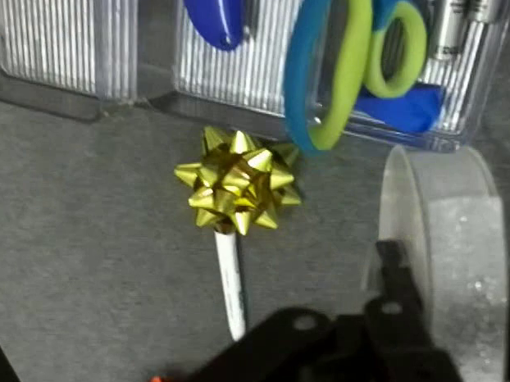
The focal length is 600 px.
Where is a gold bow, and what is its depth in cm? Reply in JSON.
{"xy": [239, 180], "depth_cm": 34.2}
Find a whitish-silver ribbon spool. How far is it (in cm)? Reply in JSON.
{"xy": [462, 247], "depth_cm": 14.2}
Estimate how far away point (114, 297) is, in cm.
43.7
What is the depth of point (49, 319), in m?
0.464
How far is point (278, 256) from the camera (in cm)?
38.6
